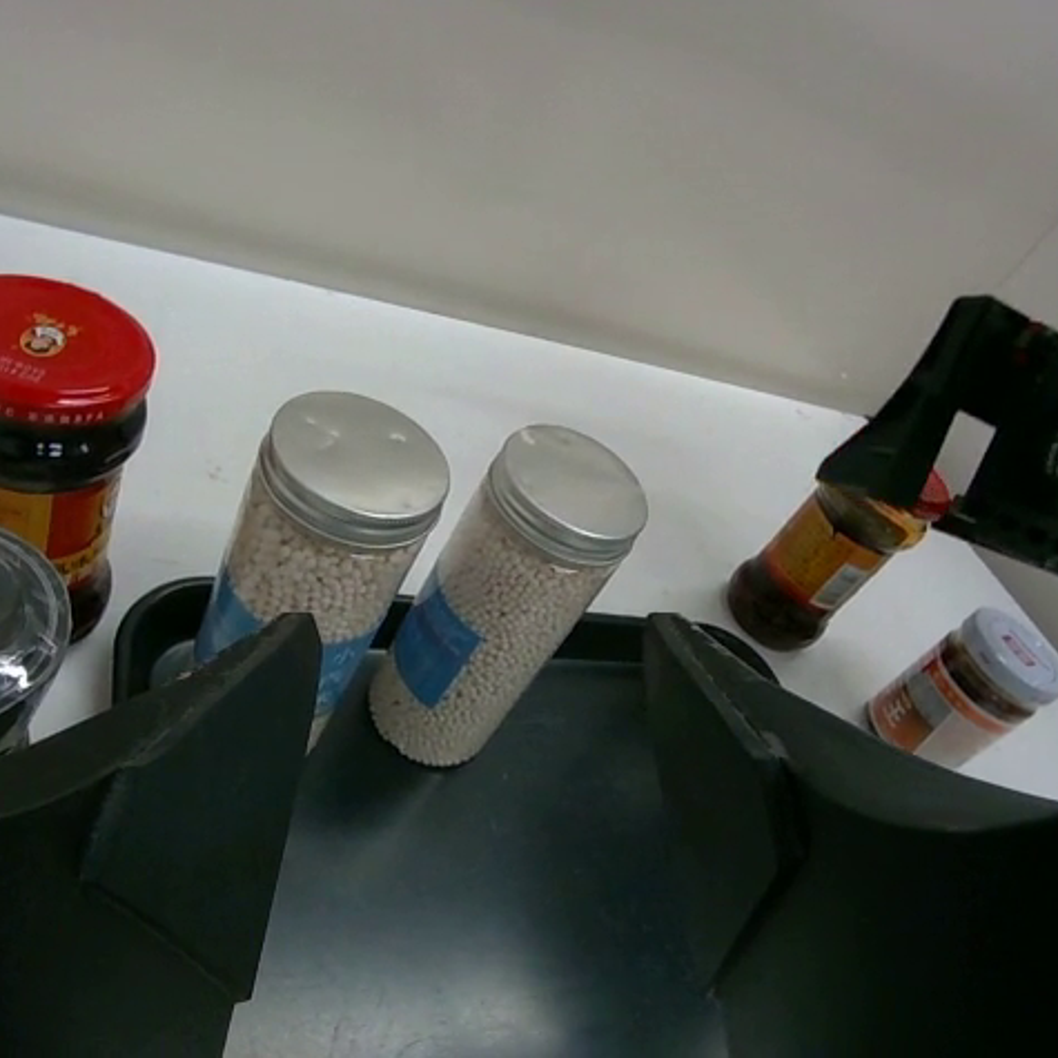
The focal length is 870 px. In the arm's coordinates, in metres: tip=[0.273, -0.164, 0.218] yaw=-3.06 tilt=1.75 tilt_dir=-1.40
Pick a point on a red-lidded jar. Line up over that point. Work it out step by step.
Red-lidded jar: at (34, 424)
Where the gripper would land: (209, 1055)
Offset right in the picture: about -0.109 m
Offset up in the picture: about 0.109 m
Picture right, in the arm's axes = (cos(yaw), sin(yaw)) = (cos(-3.06), sin(-3.06)) = (-0.997, -0.082)
Picture up, in the arm's axes = (-sin(yaw), cos(yaw)) = (0.082, -0.997)
Move = offset right * picture right + offset up * picture up = -0.109 * (-0.997, -0.082) + 0.109 * (0.082, -0.997) = (0.118, -0.100) m
Target = tip + move = (0.273, -0.164) + (0.118, -0.100) = (0.391, -0.264) m
Length of the move = sqrt(0.118^2 + (-0.100)^2) = 0.155 m
Already lined up (within 0.02 m)? 0.155 >= 0.02, so no
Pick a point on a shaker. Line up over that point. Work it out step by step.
Shaker: at (337, 535)
Where the gripper would land: (209, 1055)
Offset right in the picture: about -0.019 m, after correcting for the viewing angle (in raw pixels, the point is right of the landing spot)
Offset up in the picture: about 0.089 m
Picture right, in the arm's axes = (cos(yaw), sin(yaw)) = (cos(-3.06), sin(-3.06)) = (-0.997, -0.082)
Picture up, in the arm's axes = (-sin(yaw), cos(yaw)) = (0.082, -0.997)
Move = offset right * picture right + offset up * picture up = -0.019 * (-0.997, -0.082) + 0.089 * (0.082, -0.997) = (0.026, -0.087) m
Target = tip + move = (0.273, -0.164) + (0.026, -0.087) = (0.299, -0.251) m
Length of the move = sqrt(0.026^2 + (-0.087)^2) = 0.091 m
Already lined up (within 0.02 m)? 0.091 >= 0.02, so no
